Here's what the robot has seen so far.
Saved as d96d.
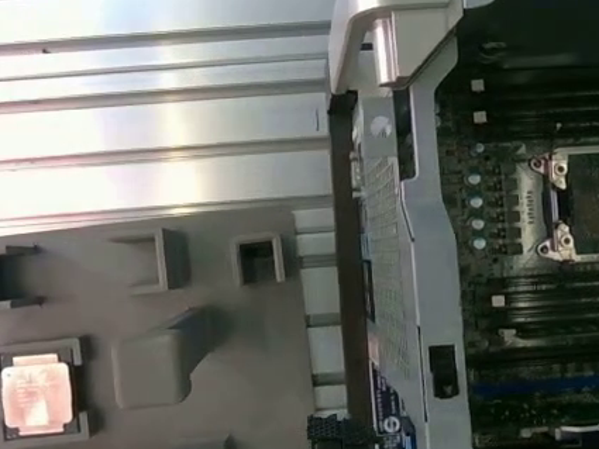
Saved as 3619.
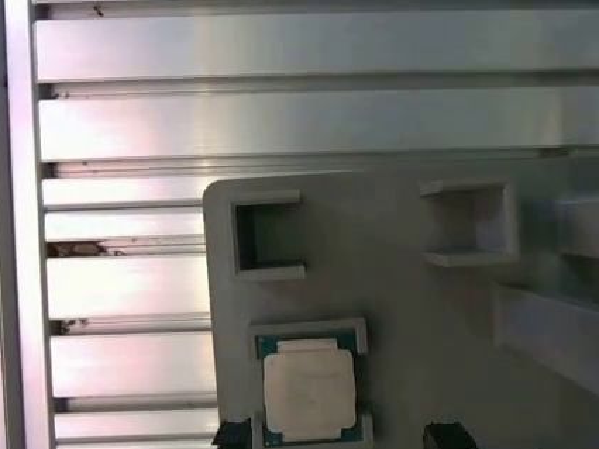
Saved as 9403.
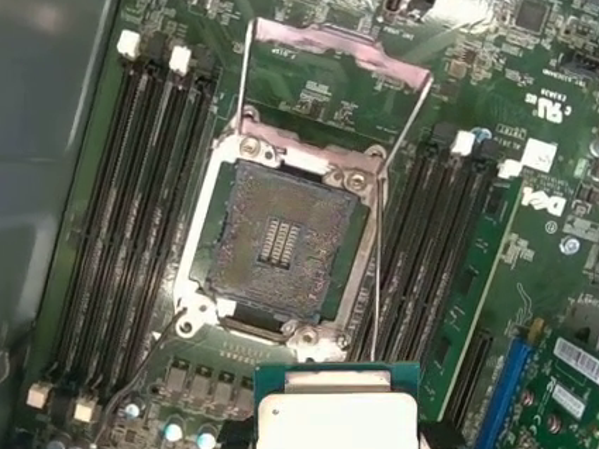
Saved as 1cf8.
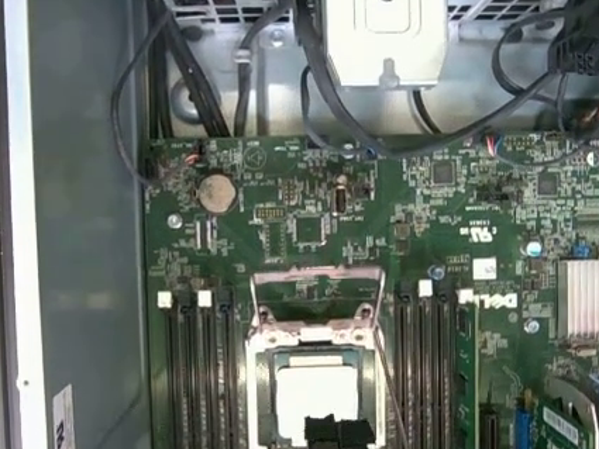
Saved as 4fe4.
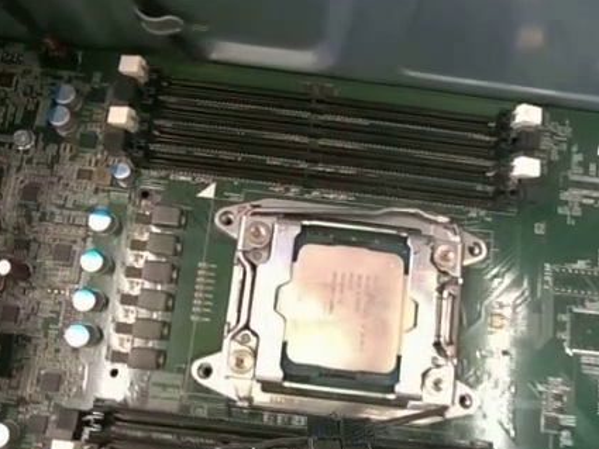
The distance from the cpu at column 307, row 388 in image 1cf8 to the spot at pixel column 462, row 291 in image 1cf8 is 98 mm.
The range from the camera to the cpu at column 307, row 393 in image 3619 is 263 mm.
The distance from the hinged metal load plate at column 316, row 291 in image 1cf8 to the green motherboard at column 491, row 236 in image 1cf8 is 102 mm.
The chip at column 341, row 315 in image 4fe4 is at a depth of 199 mm.
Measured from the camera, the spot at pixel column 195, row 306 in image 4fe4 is 205 mm away.
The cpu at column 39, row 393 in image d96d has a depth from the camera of 348 mm.
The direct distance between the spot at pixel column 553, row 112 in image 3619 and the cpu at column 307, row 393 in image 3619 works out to 188 mm.
